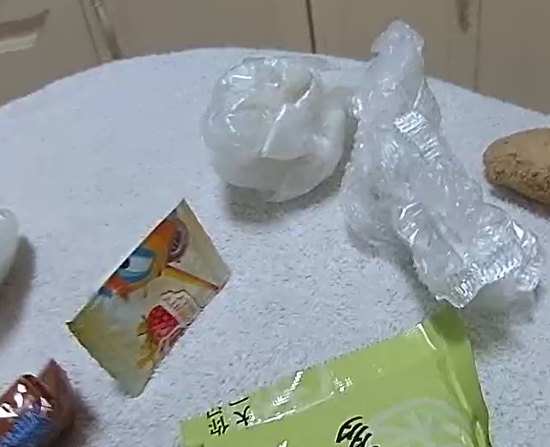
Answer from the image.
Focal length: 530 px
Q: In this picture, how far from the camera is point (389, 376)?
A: about 10.1 centimeters
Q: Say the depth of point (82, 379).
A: about 13.9 centimeters
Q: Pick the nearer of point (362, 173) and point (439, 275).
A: point (439, 275)
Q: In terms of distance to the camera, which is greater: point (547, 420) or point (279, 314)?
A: point (279, 314)
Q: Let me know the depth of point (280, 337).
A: about 13.4 centimeters
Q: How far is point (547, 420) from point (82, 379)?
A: about 12.3 centimeters
